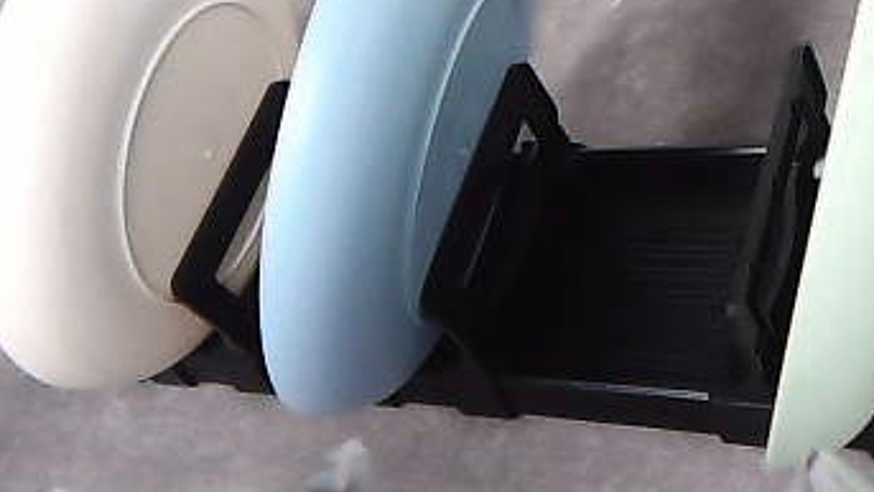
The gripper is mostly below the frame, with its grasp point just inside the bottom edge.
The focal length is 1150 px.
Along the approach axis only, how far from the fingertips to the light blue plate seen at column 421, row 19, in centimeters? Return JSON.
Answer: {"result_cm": 20.4}
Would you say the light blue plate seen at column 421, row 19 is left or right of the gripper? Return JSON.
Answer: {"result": "left"}
